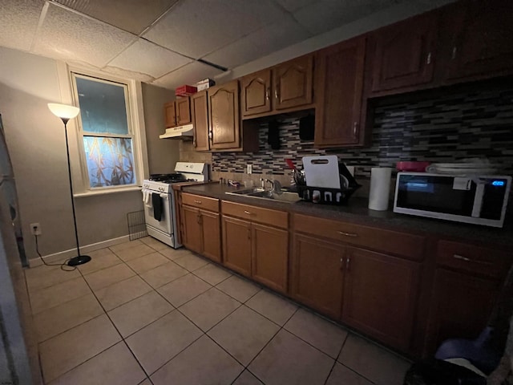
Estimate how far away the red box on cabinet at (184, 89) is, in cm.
294.1
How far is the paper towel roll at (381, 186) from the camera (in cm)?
141.3
